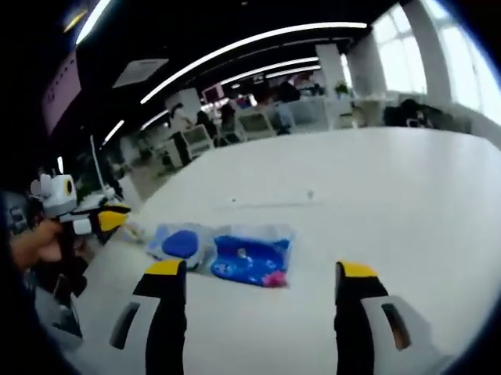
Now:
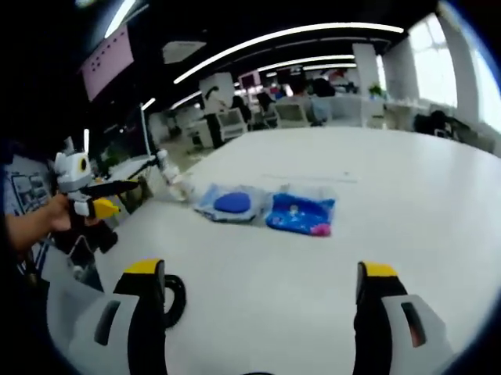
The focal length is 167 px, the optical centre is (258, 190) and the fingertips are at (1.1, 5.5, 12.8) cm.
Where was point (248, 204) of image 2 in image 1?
[196, 245]
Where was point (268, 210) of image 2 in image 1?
[212, 256]
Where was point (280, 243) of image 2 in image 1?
[228, 297]
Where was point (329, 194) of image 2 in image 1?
[283, 232]
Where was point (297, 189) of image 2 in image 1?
[243, 229]
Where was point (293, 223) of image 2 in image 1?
[242, 271]
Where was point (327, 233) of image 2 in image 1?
[282, 284]
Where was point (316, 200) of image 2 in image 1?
[267, 241]
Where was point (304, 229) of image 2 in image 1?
[255, 280]
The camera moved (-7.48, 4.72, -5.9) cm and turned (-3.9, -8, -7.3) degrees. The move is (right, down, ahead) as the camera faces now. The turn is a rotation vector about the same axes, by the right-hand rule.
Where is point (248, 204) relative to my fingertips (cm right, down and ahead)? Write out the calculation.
In image 1: (196, 245)
Lens distortion: too large to triangulate
Depth by eye ≈ 39.1 cm
Right of the camera = (x − centre x) × depth / focal length = (248 − 258) × 39.1 / 167 = -2.3 cm
Down from the camera = (y − centre y) × depth / focal length = (204 − 190) × 39.1 / 167 = 3.3 cm
Offset = (right, down, depth) − fingertips = (-2.3, 3.3, 39.1) − (1.1, 5.5, 12.8) = (-3.4, -2.2, 26.3) cm
Between the fingers? no
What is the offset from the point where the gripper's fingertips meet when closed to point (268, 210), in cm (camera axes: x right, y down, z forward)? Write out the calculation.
In image 1: (212, 256)
Lens distortion: too large to triangulate
Depth by eye ≈ 34.2 cm
Right of the camera = (x − centre x) × depth / focal length = (268 − 258) × 34.2 / 167 = 2.0 cm
Down from the camera = (y − centre y) × depth / focal length = (210 − 190) × 34.2 / 167 = 4.1 cm
Offset = (right, down, depth) − fingertips = (2.0, 4.1, 34.2) − (1.1, 5.5, 12.8) = (0.9, -1.4, 21.4) cm
Between the fingers? no
